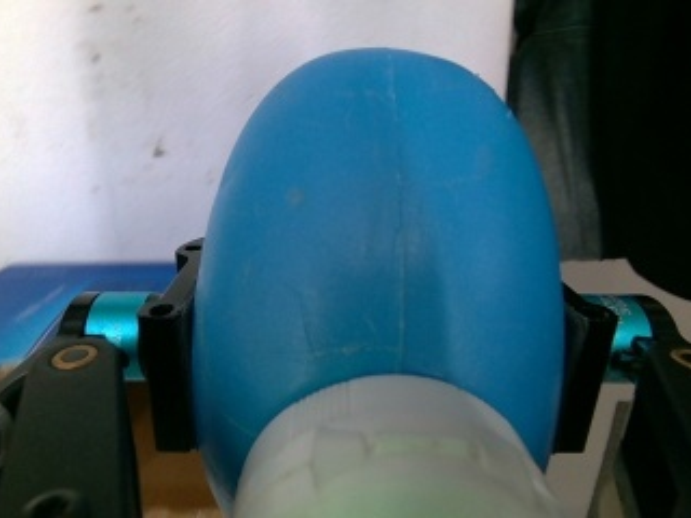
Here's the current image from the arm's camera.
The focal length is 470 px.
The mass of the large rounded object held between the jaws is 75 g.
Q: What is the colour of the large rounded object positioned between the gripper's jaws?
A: The large rounded object is blue.
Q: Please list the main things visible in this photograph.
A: Rounded container, translucent cap, gripper jaws, wall
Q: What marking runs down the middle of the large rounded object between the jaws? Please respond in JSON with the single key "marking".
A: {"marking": "thin vertical seam line"}
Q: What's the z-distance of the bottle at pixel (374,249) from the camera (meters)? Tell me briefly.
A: 0.074 m from the camera.
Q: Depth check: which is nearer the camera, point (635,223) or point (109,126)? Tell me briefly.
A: Point (109,126), I think.
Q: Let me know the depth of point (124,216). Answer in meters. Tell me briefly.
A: 0.356 m, roughly.
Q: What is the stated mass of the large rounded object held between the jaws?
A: 75 g
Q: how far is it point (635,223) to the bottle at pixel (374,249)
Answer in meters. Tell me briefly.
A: Around 0.473 m, point to point.
